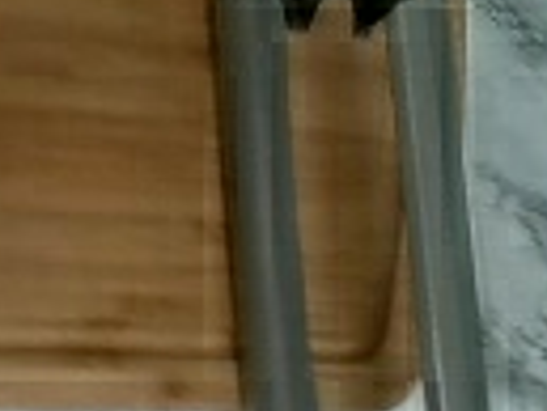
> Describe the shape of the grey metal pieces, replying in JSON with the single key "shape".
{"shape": "long, narrow bars"}
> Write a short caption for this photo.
Two long grey metal bars extend over a wooden board on a marble-patterned surface.
> So how far away from us is the point at 269,374 in this picture in centimeters? Tell me briefly.
Somewhere near 34.7 centimetres.
> Point 502,328 or point 171,290: which one is farther away from the camera? Tell me briefly.
Point 502,328 lies farther out.
> Depth reading at point 413,370 in centimeters? Tell me briefly.
38.4 centimetres or so.
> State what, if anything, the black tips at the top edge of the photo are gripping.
Nothing can be seen gripped between the black tips, as only the wooden board shows in the gap between them.
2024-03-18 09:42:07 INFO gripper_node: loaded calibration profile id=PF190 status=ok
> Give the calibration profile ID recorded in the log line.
The calibration profile ID is PF190.
> Tell me the distance from the viewpoint to point 447,69. I need it in centimeters. Tell me briefly.
Approximately 33.9 centimetres.
